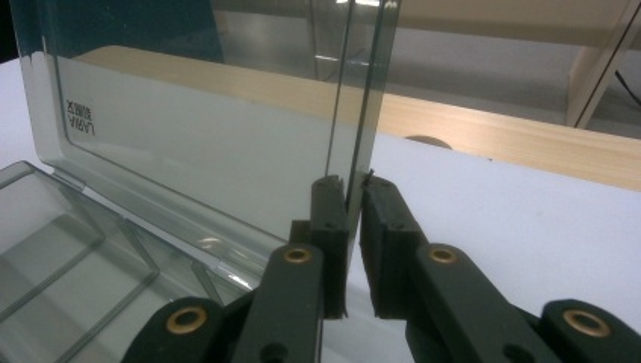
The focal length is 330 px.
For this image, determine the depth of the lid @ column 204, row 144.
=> Roughly 6.6 in.
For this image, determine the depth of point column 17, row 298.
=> Roughly 6.4 in.
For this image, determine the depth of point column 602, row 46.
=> Roughly 41.5 in.
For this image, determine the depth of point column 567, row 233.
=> Roughly 6.7 in.
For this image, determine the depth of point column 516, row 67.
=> Roughly 64.9 in.
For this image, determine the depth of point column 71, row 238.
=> Roughly 7.5 in.
